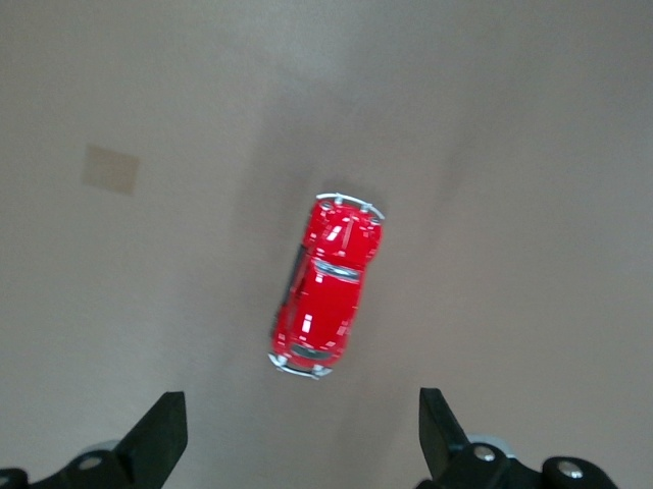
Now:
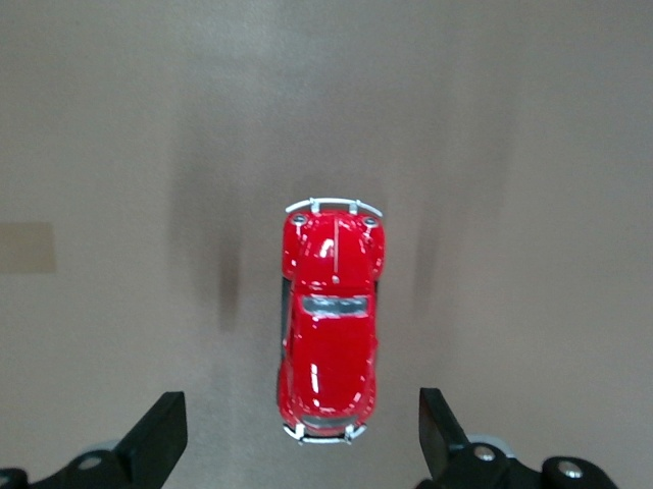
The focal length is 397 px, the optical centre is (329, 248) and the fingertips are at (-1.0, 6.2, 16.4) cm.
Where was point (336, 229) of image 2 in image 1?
[350, 219]
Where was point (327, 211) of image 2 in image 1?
[346, 205]
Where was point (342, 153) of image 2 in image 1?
[366, 167]
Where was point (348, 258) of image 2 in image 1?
[353, 241]
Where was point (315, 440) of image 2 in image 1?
[290, 370]
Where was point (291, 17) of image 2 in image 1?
[356, 62]
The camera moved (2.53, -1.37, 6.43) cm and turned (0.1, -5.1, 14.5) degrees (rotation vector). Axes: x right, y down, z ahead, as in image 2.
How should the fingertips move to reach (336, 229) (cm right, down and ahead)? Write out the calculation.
Match in image 1: (350, 219)
Lens distortion: small
Without the rotation = (350, 219) rotated by (-0.1, 5.1, -14.5) degrees = (377, 211)
Shift in x = 377 − 336 = 41 px
Pixels from centre = 377 − 329 = 48 px
Depth = (focal length × move right − pixels from centre × move ahead) ÷ shift = (397 × 2.53 − 48 × 6.43) ÷ 41 = (1004.41 − 308.64) ÷ 41 = 695.77 ÷ 41 = 17.0 cm
Right of the camera = (x − centre x) × depth ÷ focal length = (336 − 329) × 17.0 ÷ 397 = 0.3 cm
Down from the camera = (y − centre y) × depth ÷ focal length = (229 − 248) × 17.0 ÷ 397 = -0.8 cm
Offset = (right, down, depth) − fingertips = (0.3, -0.8, 17.0) − (-1.0, 6.2, 16.4) = (1.3, -7.0, 0.6) cm
Between the fingers? no
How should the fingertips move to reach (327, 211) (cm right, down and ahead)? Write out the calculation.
Match in image 1: (346, 205)
Lens distortion: small
Without the rotation = (346, 205) rotated by (-0.1, 5.1, -14.5) degrees = (370, 198)
Shift in x = 370 − 327 = 43 px
Pixels from centre = 370 − 329 = 41 px
Depth = (focal length × move right − pixels from centre × move ahead) ÷ shift = (397 × 2.53 − 41 × 6.43) ÷ 43 = (1004.41 − 263.63) ÷ 43 = 740.78 ÷ 43 = 17.2 cm
Right of the camera = (x − centre x) × depth ÷ focal length = (327 − 329) × 17.2 ÷ 397 = -0.1 cm
Down from the camera = (y − centre y) × depth ÷ focal length = (211 − 248) × 17.2 ÷ 397 = -1.6 cm
Offset = (right, down, depth) − fingertips = (-0.1, -1.6, 17.2) − (-1.0, 6.2, 16.4) = (0.9, -7.8, 0.8) cm
Between the fingers? no
